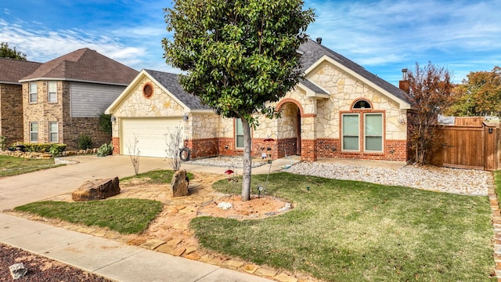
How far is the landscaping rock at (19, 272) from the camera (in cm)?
475.8
